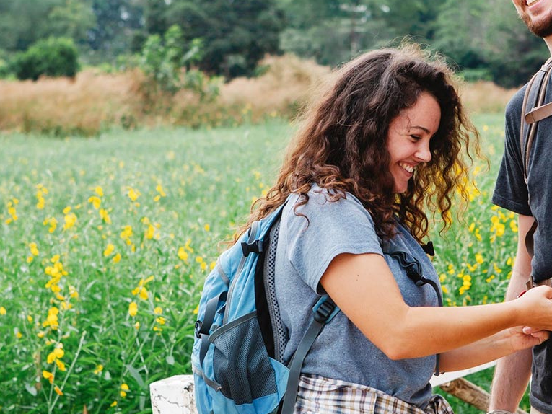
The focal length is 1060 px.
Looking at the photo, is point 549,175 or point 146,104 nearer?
point 549,175

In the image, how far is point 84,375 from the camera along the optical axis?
4.29 metres

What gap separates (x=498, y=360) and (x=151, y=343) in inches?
80.7

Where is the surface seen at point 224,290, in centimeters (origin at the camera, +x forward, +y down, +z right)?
(224, 17, -11)

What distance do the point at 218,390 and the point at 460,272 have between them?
11.0ft

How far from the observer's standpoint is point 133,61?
35.8m

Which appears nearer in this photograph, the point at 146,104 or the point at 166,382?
the point at 166,382

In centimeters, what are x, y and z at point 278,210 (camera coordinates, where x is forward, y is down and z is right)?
(221, 1, 1)

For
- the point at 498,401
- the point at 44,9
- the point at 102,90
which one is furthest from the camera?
the point at 44,9

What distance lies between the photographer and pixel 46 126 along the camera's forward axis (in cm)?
3003

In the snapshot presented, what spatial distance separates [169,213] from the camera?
7.64 meters

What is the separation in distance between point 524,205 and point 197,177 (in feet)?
34.6

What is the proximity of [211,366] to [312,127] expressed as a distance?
543 millimetres

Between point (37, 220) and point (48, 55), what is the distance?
120 feet

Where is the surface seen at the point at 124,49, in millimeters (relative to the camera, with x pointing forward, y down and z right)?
(69901, -10094, -9662)

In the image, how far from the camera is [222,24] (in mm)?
50520

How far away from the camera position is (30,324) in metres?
4.42

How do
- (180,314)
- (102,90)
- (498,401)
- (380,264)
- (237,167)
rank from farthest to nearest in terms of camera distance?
(102,90), (237,167), (180,314), (498,401), (380,264)

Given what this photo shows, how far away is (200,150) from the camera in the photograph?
1889 cm

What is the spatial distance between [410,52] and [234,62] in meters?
47.9

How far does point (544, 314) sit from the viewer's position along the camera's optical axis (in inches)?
84.8

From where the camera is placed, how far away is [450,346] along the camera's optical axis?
6.79ft
